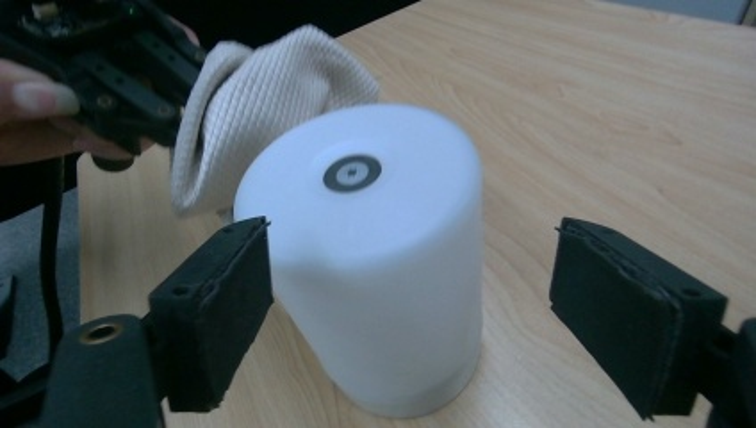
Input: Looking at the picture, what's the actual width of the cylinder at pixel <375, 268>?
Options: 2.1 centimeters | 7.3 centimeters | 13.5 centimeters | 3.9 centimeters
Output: 7.3 centimeters
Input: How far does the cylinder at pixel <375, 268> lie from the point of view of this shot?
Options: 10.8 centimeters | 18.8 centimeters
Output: 10.8 centimeters
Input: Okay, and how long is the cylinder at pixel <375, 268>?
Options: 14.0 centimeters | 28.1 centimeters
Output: 14.0 centimeters
